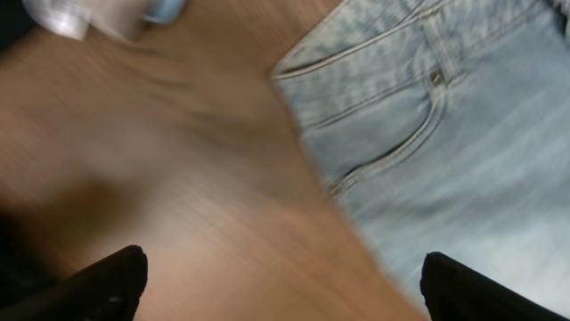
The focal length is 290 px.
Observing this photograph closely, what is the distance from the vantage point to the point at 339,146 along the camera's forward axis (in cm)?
23.6

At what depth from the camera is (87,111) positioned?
232 mm

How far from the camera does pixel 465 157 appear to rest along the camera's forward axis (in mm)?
236

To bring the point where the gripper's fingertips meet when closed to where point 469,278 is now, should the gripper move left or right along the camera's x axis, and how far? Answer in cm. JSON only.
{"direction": "right", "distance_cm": 4.8}

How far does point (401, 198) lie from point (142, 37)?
244 mm

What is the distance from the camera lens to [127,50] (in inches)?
8.66

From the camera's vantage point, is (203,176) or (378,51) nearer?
(378,51)

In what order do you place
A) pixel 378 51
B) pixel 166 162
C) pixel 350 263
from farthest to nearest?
pixel 350 263, pixel 166 162, pixel 378 51

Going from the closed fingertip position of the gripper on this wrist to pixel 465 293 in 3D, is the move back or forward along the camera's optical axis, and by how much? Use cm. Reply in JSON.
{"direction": "back", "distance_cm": 2.2}

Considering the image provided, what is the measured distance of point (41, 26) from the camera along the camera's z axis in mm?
216

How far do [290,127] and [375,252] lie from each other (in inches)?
5.36

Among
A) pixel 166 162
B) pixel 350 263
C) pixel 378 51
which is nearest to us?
pixel 378 51

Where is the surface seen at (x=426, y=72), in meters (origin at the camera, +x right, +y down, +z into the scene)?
(0.107, -0.068, 0.220)

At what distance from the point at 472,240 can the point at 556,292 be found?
100 millimetres

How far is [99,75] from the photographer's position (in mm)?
225

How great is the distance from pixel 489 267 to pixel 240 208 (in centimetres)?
23.1

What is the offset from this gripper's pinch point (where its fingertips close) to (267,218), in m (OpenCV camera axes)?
(-0.015, 0.015, 0.157)

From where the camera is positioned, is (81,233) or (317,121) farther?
(81,233)

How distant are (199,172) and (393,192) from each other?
0.164 metres

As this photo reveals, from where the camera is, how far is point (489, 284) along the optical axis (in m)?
0.070

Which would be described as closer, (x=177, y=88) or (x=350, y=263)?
(x=177, y=88)

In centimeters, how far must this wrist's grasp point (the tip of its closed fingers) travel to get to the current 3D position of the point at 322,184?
15.3

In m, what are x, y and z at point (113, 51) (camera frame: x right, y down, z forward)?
(-0.133, -0.085, 0.220)

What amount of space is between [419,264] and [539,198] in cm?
11.4

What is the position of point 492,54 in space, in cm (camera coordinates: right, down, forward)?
(15.6, -8.1, 21.6)

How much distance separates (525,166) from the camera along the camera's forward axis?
237 mm

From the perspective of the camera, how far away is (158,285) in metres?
0.273
